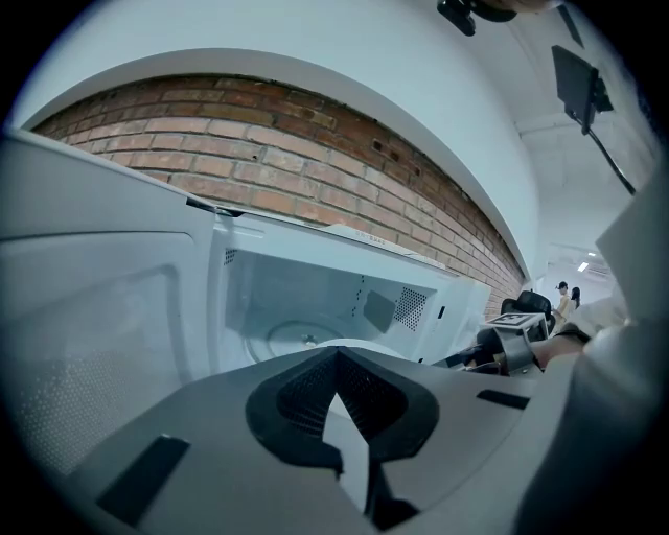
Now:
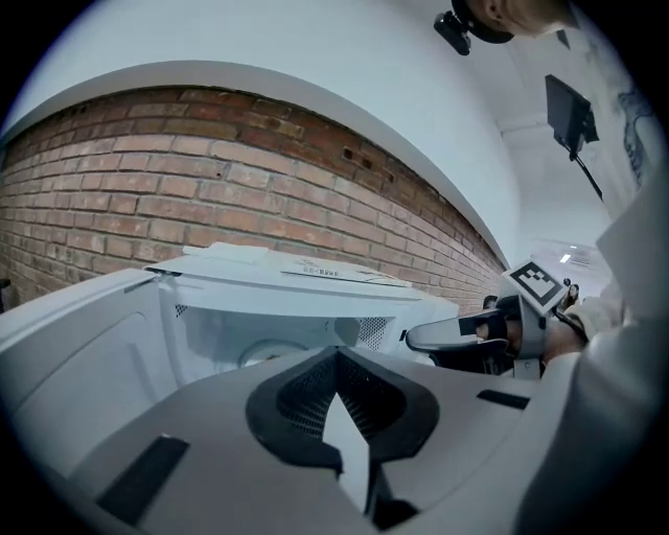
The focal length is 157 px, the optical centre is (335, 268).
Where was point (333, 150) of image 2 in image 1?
[364, 142]
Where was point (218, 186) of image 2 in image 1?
[254, 168]
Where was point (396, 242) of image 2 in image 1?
[422, 235]
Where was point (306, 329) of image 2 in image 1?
[333, 314]
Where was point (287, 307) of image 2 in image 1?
[346, 261]
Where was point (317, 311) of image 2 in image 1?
[372, 270]
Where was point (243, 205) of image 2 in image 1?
[277, 187]
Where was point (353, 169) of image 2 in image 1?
[382, 161]
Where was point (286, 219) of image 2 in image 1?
[319, 204]
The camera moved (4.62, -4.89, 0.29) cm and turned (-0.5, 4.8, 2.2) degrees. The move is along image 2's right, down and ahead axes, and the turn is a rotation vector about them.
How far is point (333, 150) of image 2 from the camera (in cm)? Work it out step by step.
Match in image 1: (364, 142)
Lens distortion: too large to triangulate
Depth by eye ≈ 42.9 cm
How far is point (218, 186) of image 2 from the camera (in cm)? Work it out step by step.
Match in image 1: (254, 168)
Lens distortion: too large to triangulate
Depth by eye ≈ 32.4 cm
